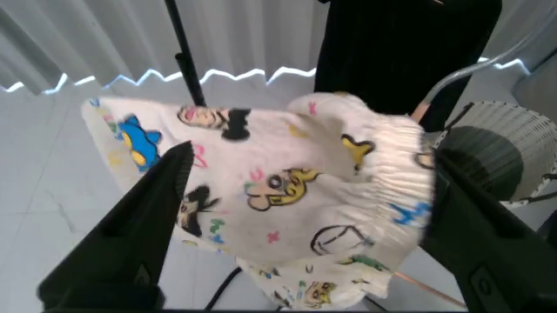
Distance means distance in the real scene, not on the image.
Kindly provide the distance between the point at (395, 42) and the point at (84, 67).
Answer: 1.569 metres
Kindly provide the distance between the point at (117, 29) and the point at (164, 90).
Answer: 0.363 metres
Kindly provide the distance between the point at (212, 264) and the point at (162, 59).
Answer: 1.079 metres
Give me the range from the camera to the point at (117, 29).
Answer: 1.322 metres
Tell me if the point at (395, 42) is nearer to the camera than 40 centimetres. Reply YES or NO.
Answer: NO
